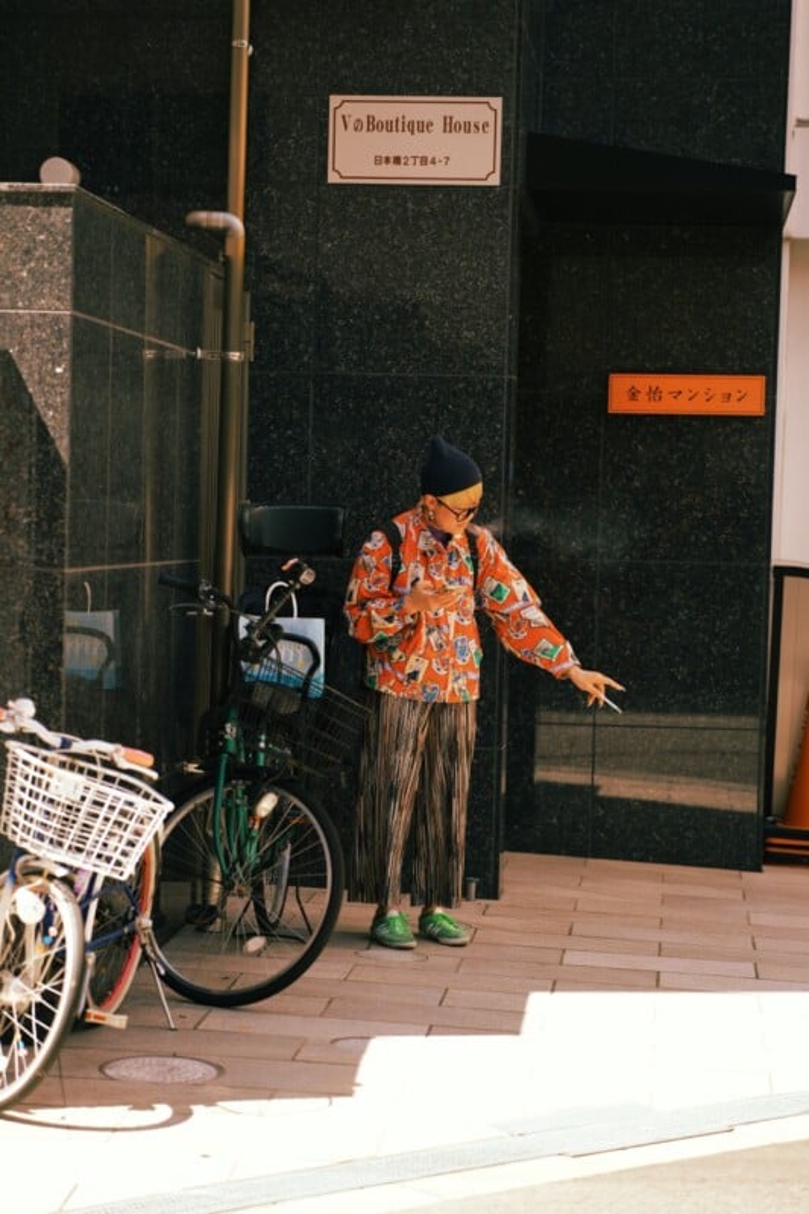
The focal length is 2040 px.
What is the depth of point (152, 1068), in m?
5.852
